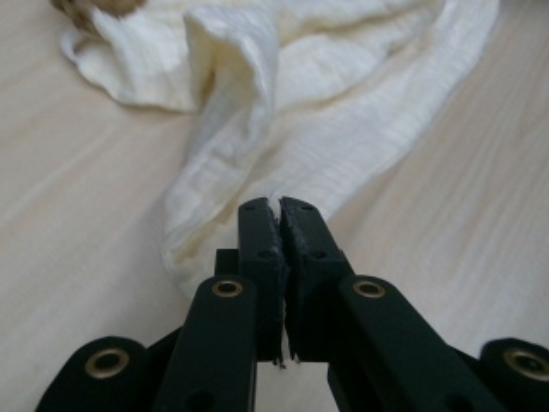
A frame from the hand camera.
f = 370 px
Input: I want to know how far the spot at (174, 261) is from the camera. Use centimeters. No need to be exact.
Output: I'd estimate 14 centimeters.
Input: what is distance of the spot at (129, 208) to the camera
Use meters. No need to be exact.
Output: It's roughly 0.16 meters from the lens.
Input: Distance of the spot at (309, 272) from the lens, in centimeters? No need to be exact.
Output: Its depth is about 8 centimeters.
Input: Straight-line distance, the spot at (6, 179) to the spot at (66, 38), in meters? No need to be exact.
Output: I get 0.09 meters.
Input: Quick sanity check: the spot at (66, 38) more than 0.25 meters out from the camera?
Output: No
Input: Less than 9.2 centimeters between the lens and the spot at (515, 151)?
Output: No
